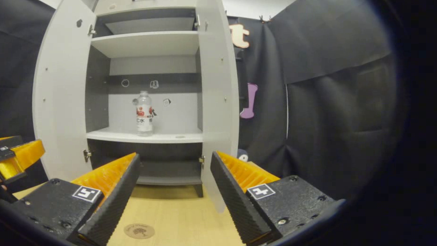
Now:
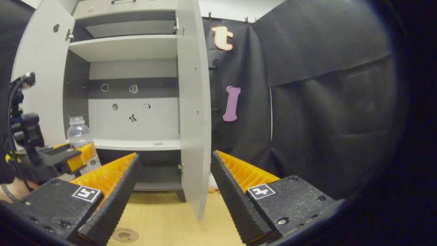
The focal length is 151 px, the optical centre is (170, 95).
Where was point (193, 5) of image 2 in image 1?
[217, 2]
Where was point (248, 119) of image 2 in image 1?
[264, 117]
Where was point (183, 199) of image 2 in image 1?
[201, 194]
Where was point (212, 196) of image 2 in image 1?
hidden
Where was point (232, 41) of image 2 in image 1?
[248, 39]
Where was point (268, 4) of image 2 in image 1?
[281, 3]
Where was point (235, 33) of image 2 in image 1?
[251, 31]
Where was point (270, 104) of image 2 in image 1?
[285, 102]
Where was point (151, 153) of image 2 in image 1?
[171, 147]
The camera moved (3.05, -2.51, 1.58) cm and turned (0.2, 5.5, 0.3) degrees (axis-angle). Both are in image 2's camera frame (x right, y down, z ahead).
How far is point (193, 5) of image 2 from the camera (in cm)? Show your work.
Same point in image 1: (217, 2)
Lens distortion: too large to triangulate
Estimated depth ≈ 28.6 cm
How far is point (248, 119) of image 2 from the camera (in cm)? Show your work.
Same point in image 1: (264, 117)
Lens distortion: too large to triangulate
Estimated depth ≈ 108.0 cm
